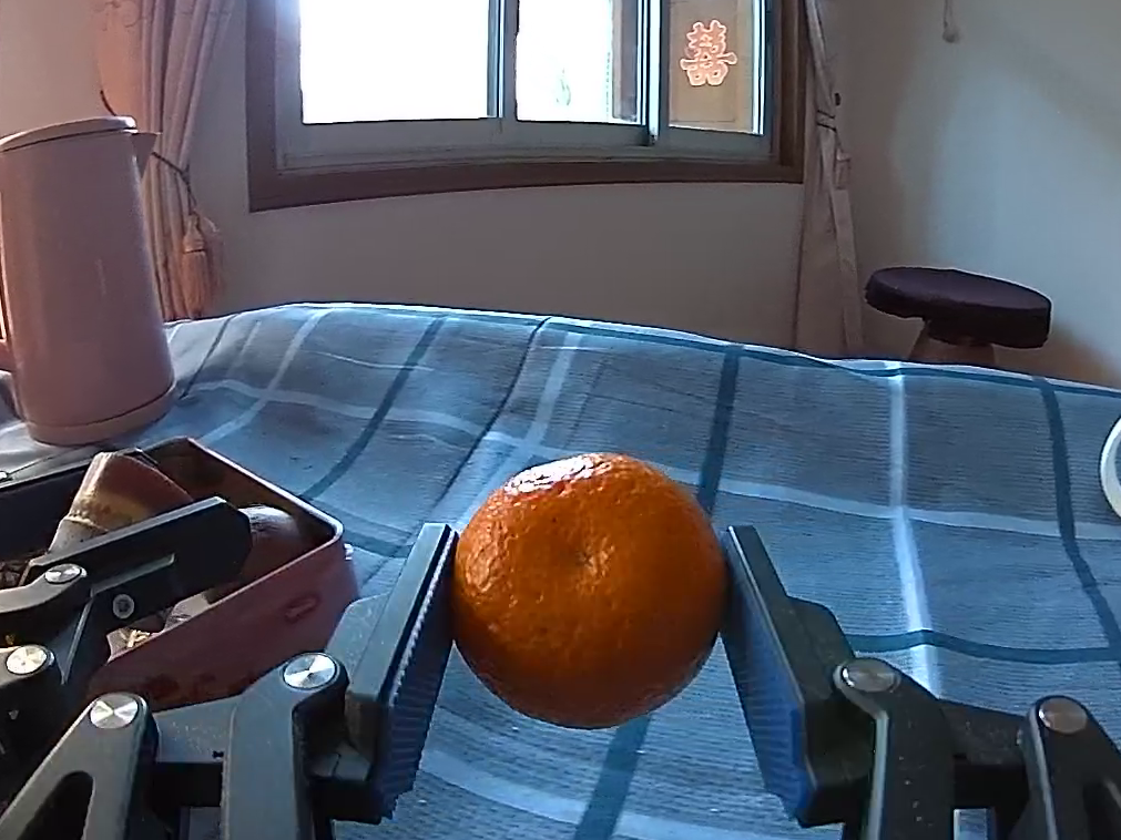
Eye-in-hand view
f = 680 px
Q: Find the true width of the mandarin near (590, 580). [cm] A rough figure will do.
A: 4 centimetres
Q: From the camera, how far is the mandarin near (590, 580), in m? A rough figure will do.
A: 0.09 metres
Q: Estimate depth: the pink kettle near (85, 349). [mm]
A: 387 millimetres
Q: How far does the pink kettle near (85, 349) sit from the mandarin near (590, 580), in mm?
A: 460 millimetres
